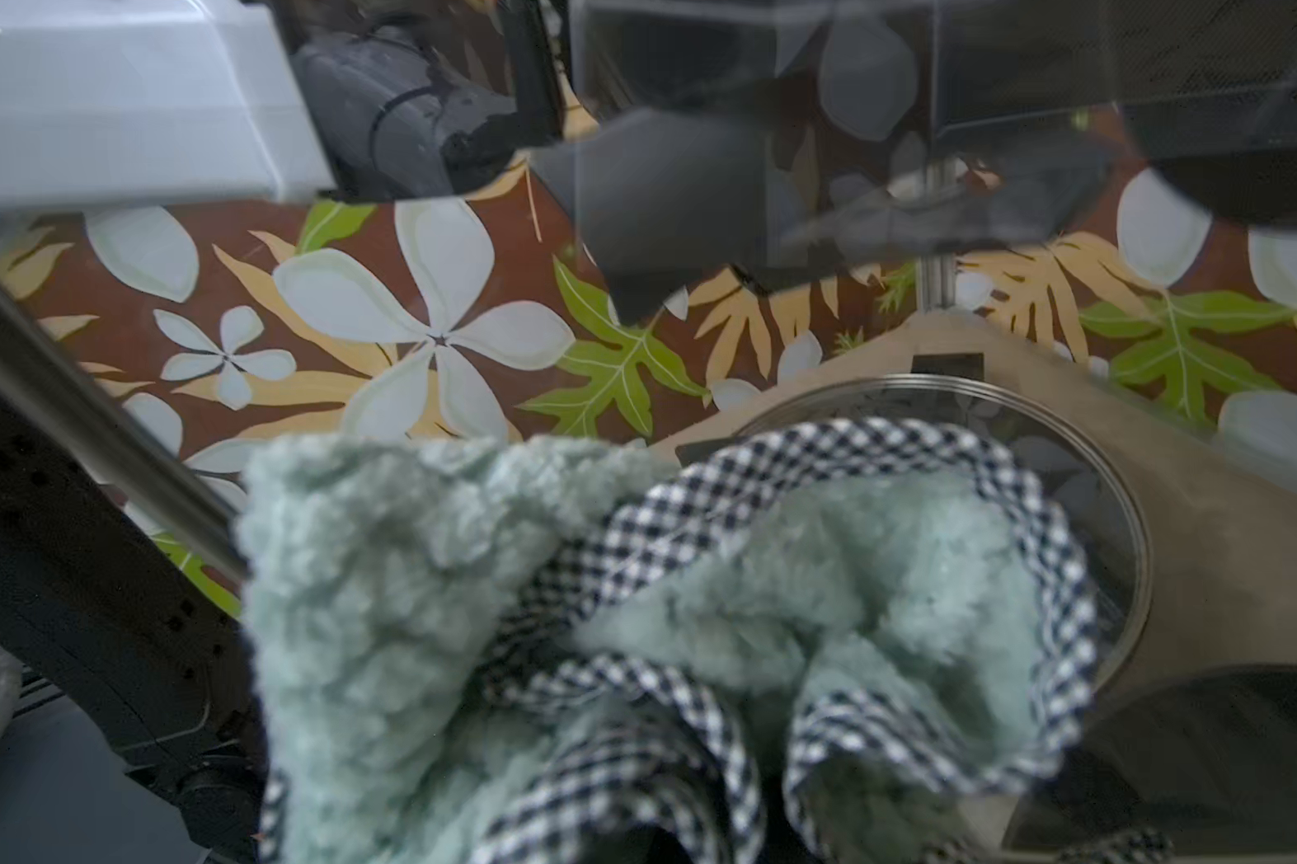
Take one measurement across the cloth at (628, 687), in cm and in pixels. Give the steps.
Actual size ≈ 9.1 cm
Endpoints: (262, 699), (1091, 673)
Size in the image = √((1091 - 262)² + (699 - 673)²) = 829 px
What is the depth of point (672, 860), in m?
0.064
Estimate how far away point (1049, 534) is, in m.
0.069
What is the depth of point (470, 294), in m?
0.565
